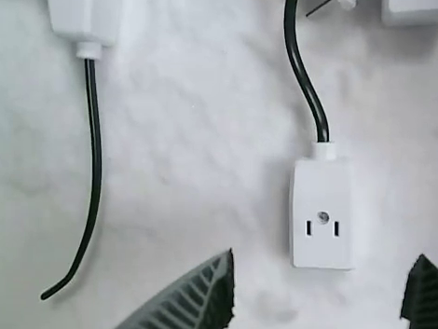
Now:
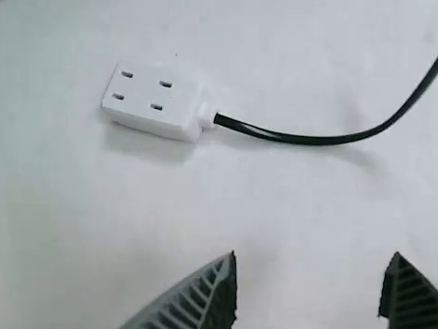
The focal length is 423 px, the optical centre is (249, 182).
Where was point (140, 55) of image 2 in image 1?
out of view
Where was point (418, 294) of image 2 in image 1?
on the gripper
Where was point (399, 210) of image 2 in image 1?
out of view
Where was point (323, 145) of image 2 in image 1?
out of view
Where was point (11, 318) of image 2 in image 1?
out of view
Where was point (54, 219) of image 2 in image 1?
out of view
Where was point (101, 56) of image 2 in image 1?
out of view
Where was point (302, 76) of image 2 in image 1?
out of view
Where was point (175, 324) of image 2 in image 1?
on the gripper
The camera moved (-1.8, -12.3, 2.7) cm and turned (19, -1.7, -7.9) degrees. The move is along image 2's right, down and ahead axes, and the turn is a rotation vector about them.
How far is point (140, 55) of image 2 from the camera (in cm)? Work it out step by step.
Match in image 1: out of view, so can't triangulate
Estimated depth ≈ 22.4 cm
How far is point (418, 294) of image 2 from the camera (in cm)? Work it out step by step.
Match in image 1: it moves with the camera, so can't triangulate
Estimated depth ≈ 10.7 cm
